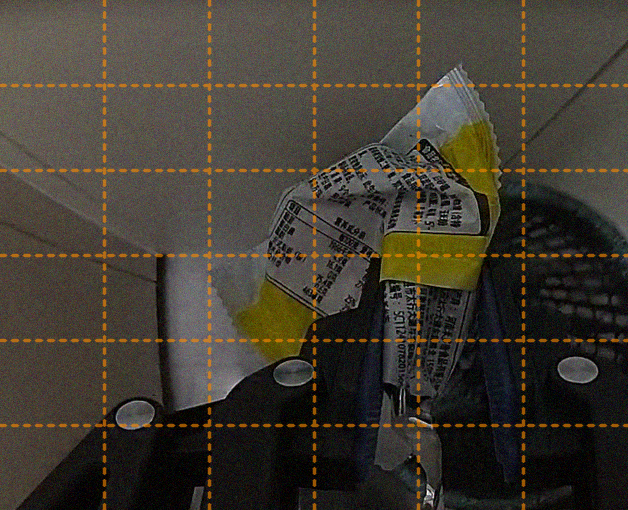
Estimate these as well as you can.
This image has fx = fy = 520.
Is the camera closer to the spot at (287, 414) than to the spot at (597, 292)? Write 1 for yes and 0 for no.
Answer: 1
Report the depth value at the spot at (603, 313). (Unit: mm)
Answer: 437
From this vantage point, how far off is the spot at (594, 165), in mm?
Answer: 429
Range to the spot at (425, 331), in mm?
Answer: 109
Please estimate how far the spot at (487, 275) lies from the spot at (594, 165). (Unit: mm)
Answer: 398
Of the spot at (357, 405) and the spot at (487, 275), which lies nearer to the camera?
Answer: spot at (357, 405)
